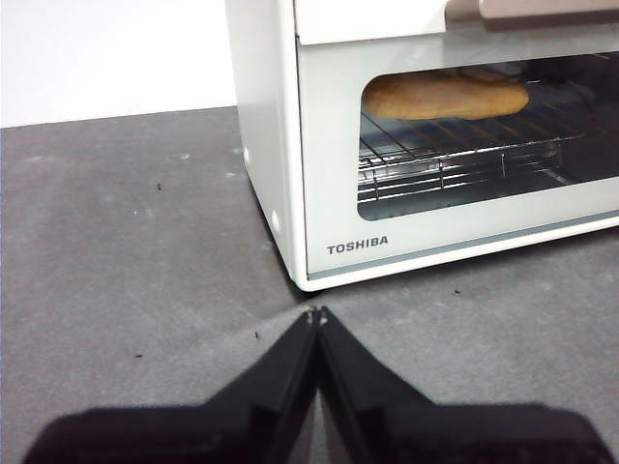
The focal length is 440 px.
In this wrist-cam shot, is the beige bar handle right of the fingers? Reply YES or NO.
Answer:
YES
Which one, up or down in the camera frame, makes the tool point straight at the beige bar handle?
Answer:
up
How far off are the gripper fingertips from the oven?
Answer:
13.0 inches
